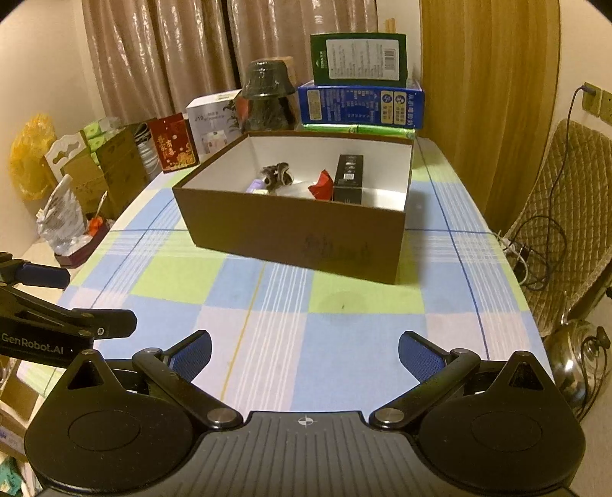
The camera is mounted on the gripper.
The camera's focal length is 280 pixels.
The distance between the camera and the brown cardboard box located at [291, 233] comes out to 37.1 centimetres.
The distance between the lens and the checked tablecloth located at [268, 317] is 35.1 centimetres.
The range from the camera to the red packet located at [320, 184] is 48.5 centimetres.
